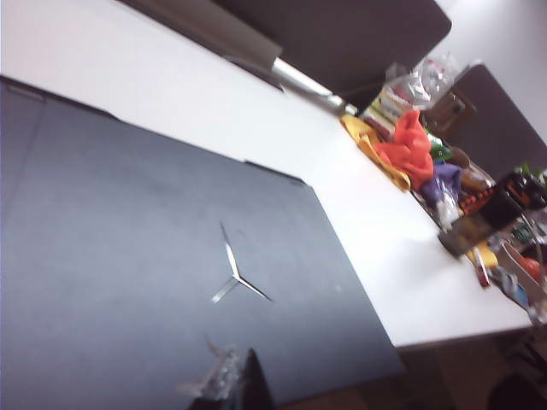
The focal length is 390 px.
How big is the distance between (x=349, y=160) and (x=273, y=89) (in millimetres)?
216

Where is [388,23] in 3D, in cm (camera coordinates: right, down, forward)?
(24.9, -42.4, 90.5)

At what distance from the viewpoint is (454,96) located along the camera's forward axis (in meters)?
1.031

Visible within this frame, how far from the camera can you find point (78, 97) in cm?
35.9

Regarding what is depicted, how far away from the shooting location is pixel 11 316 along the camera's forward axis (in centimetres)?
17.9

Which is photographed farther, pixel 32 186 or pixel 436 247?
pixel 436 247

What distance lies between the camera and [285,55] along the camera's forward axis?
88.4cm

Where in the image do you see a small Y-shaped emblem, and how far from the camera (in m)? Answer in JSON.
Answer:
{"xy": [235, 272], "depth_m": 0.302}

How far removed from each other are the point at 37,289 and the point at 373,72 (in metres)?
0.983

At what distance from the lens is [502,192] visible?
0.765 m

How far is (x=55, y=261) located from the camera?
211 mm

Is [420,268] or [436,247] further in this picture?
[436,247]

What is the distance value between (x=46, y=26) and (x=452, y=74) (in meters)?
1.031

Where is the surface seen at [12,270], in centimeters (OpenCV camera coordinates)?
(-13.3, 3.2, 19.2)

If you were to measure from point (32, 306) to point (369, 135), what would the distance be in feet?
2.925

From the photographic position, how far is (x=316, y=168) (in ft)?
2.118

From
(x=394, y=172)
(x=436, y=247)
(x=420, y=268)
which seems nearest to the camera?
(x=420, y=268)

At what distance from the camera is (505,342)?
108.68 inches
